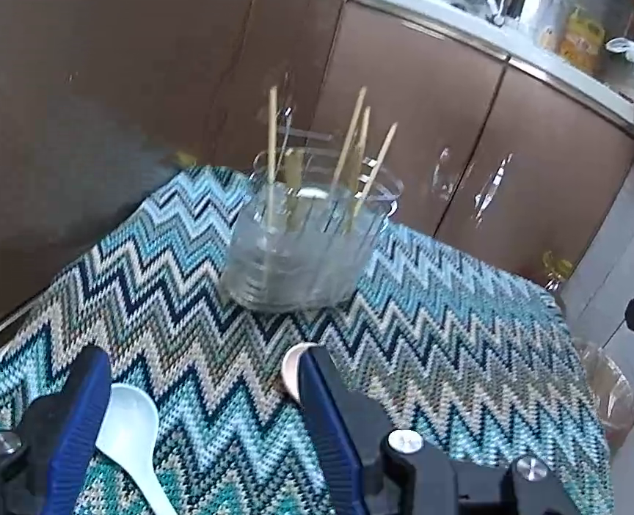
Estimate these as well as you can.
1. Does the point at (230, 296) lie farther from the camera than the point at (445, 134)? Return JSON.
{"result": false}
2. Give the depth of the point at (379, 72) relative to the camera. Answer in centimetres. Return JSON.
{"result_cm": 112.5}
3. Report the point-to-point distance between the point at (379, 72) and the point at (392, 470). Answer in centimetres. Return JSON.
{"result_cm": 117.9}
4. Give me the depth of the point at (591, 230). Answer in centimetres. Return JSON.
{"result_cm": 114.4}
